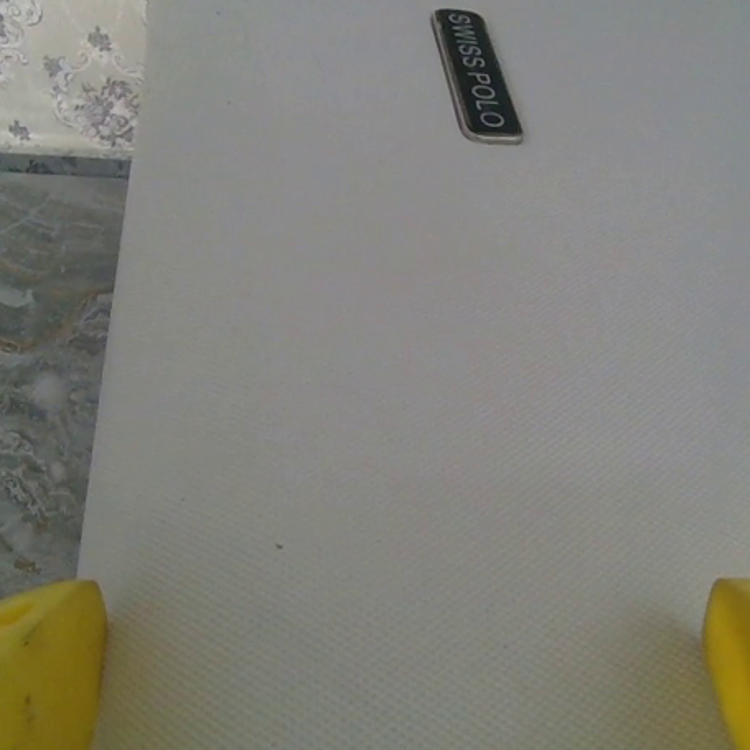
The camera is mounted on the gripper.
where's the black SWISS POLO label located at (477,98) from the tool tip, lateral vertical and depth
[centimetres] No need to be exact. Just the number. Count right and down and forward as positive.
(2, -7, 10)

